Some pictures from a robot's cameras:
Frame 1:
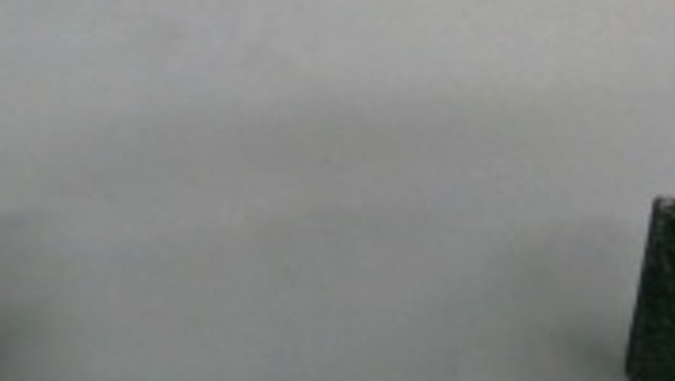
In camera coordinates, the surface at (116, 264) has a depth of 10.5cm.
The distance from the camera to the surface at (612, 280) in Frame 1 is 11.2cm.
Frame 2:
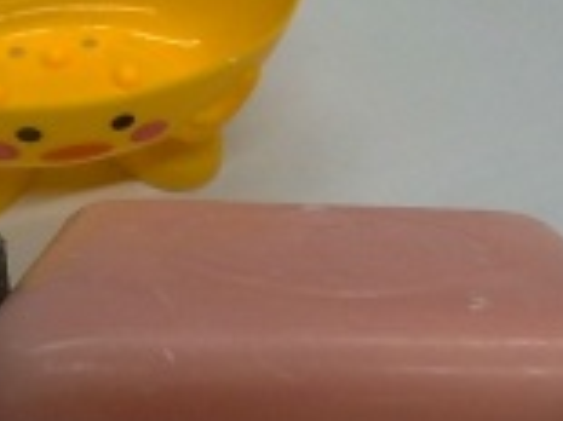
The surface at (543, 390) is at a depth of 7.4cm.
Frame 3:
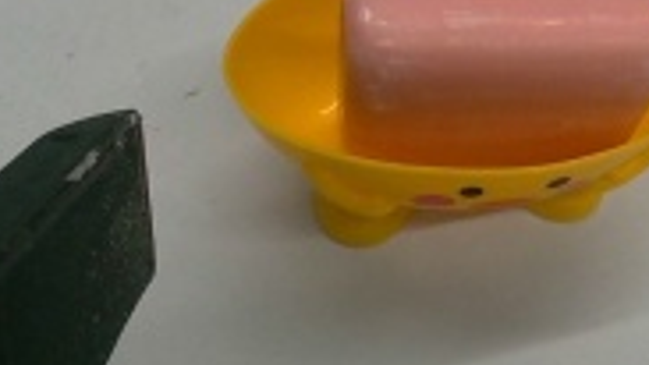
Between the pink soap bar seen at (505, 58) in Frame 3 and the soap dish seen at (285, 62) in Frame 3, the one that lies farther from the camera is the soap dish.
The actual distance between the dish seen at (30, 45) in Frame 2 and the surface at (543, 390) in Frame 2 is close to 18.5cm.
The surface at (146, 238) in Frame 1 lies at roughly 10.7cm from the camera.
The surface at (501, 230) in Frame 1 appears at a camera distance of 11.4cm.
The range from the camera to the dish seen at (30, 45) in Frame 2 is 22.0cm.
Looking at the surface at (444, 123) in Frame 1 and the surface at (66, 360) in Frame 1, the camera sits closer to the surface at (66, 360) in Frame 1.
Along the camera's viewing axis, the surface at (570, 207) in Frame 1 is 11.7cm out.
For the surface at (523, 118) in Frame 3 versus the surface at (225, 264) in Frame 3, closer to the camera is the surface at (523, 118) in Frame 3.
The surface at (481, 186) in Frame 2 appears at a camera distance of 24.8cm.
